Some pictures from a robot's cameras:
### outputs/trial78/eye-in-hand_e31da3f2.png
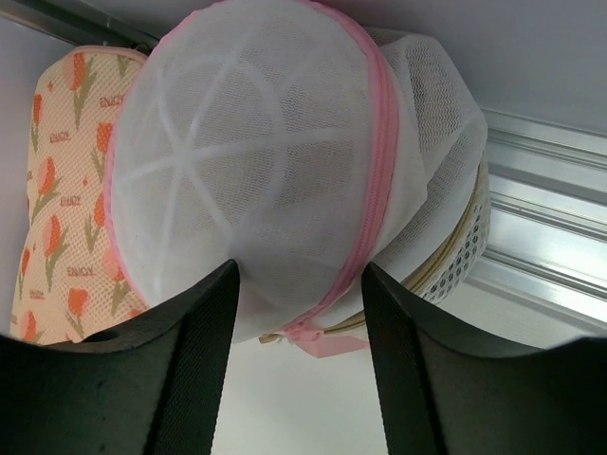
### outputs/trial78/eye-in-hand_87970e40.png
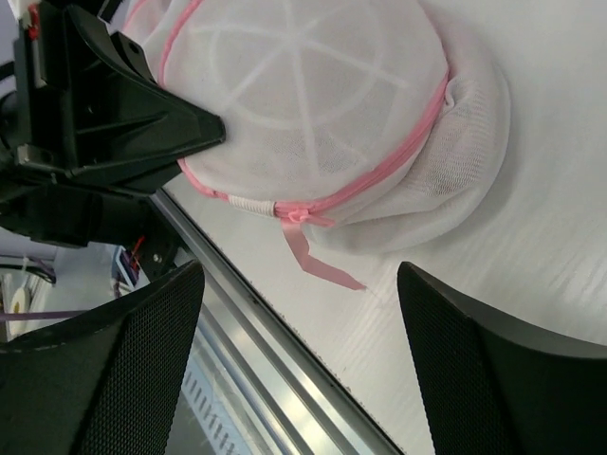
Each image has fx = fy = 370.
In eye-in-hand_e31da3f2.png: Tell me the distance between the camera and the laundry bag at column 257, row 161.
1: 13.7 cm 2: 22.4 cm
1: 13.7 cm
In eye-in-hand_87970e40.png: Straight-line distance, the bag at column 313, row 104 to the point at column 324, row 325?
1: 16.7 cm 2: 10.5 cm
1: 16.7 cm
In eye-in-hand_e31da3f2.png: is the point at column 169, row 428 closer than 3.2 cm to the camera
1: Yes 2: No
2: No
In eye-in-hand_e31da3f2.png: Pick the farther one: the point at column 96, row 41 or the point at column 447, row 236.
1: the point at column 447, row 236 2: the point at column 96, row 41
2: the point at column 96, row 41
